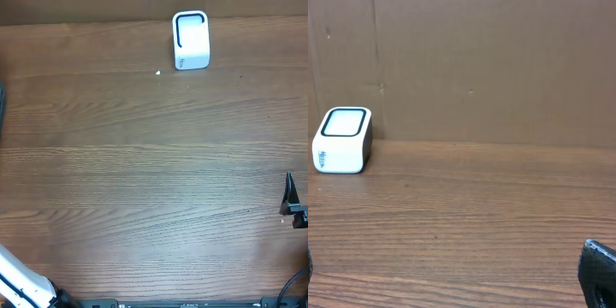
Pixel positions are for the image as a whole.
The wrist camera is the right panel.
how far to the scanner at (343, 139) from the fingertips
43.5 centimetres

